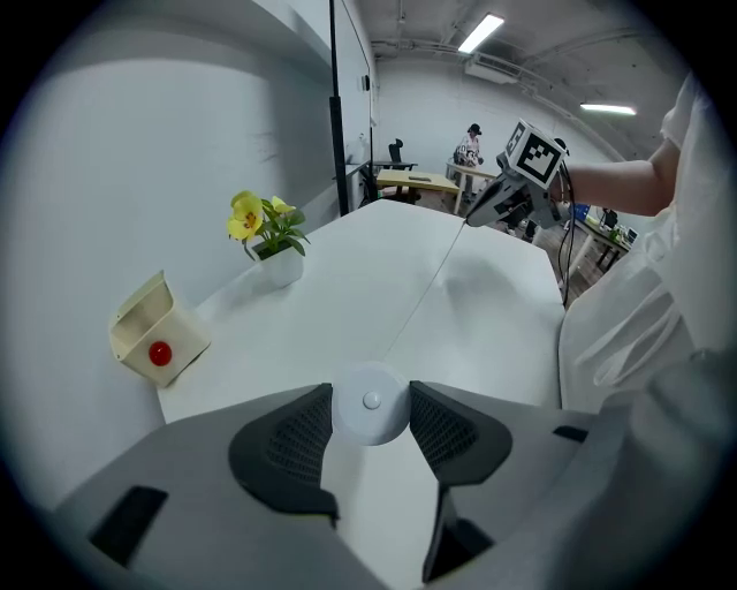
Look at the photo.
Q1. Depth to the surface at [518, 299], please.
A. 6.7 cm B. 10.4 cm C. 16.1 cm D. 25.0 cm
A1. D

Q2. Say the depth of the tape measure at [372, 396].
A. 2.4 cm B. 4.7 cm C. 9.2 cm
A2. C

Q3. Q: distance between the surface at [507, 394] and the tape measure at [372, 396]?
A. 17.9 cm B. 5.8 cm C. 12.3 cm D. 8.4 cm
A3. A

